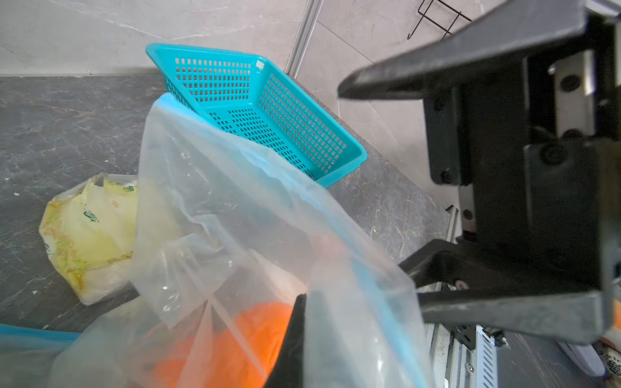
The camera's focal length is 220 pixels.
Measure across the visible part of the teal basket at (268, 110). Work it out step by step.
Real span ~ 41.0 cm
Opposite edges: (152, 43), (364, 161)
Apparent span = sqrt((364 - 152)**2 + (161 - 43)**2) = 243 px
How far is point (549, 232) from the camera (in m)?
0.084
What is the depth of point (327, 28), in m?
0.748
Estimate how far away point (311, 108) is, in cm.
48.8
